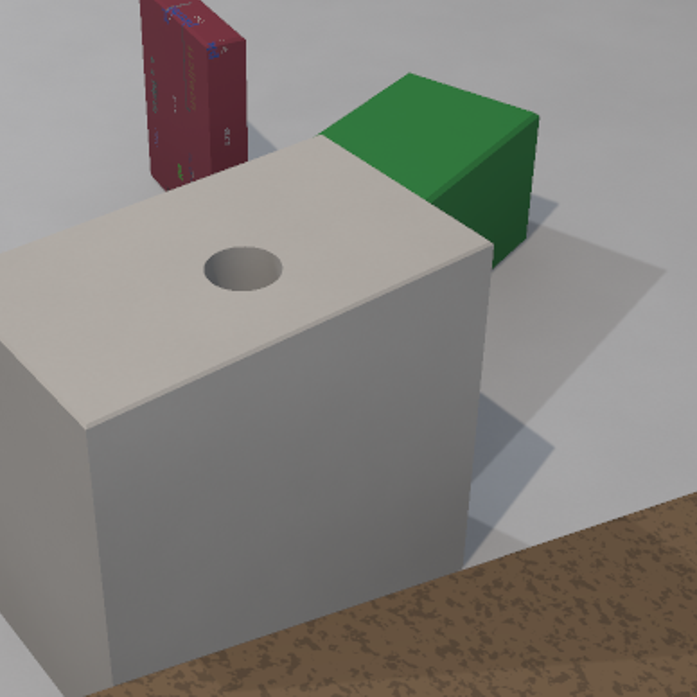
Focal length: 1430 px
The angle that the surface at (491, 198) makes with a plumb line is 0°.
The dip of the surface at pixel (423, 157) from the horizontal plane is 0°.
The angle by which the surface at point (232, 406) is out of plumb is 0°.
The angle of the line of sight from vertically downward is 52°.
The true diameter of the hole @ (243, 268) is 0.5 inches.
